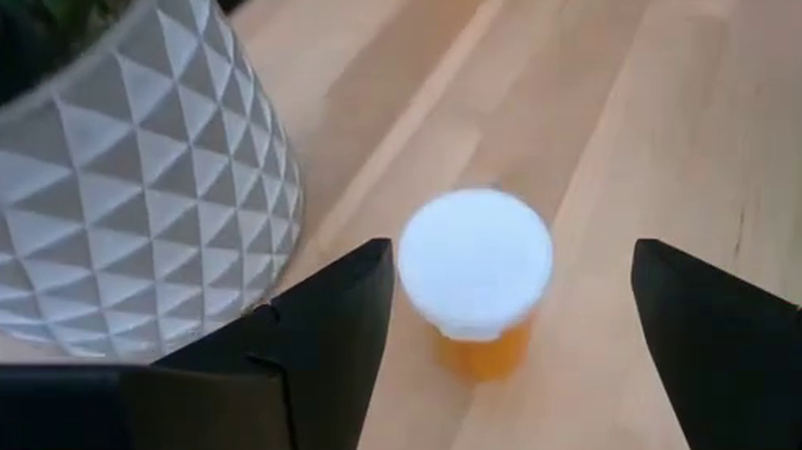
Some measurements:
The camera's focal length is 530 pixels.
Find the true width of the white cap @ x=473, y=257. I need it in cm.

4.5 cm.

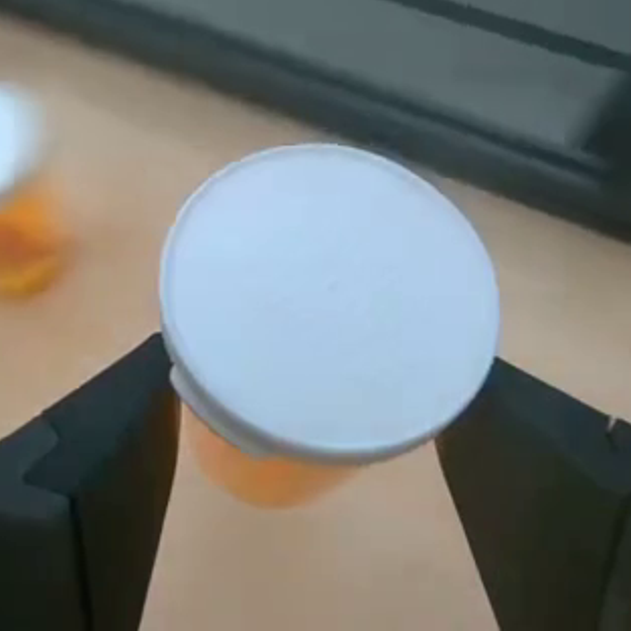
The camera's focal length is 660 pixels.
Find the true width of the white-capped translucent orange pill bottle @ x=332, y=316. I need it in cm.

4.6 cm.

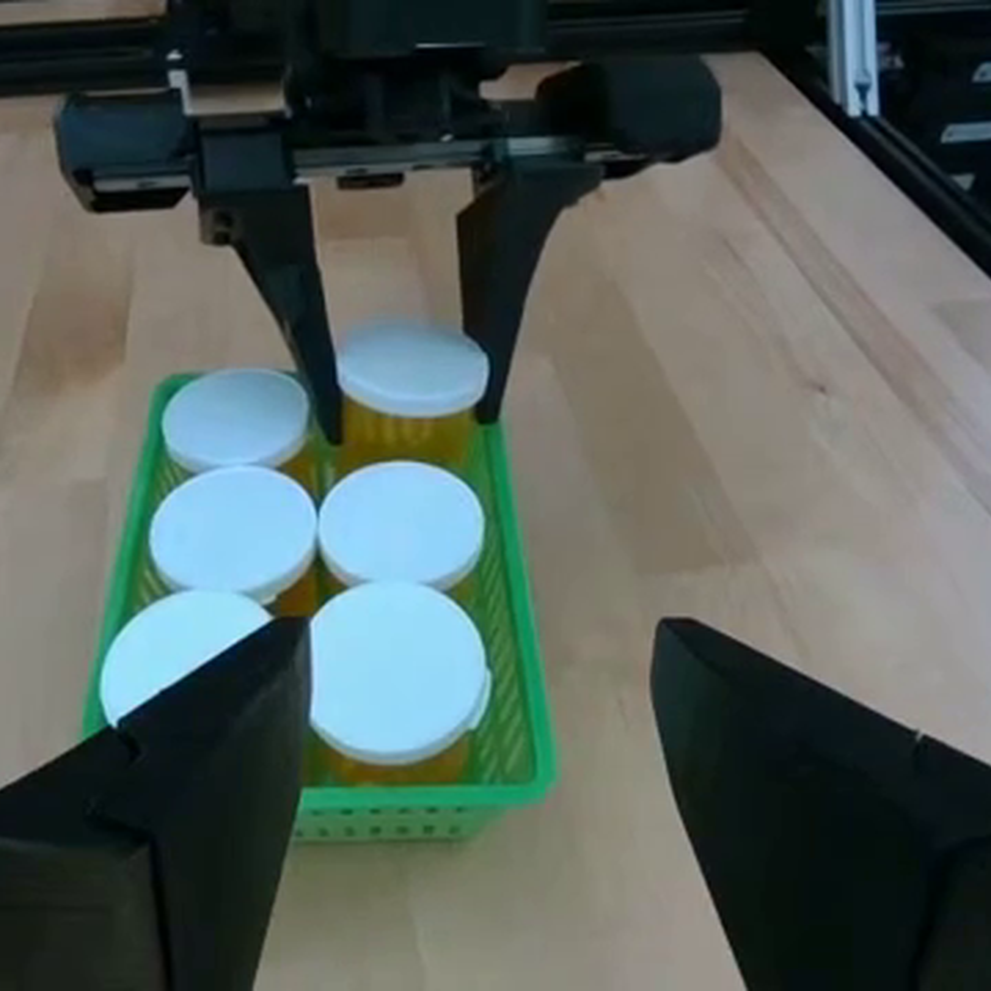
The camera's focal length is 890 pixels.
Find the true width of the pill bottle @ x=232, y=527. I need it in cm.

4.4 cm.

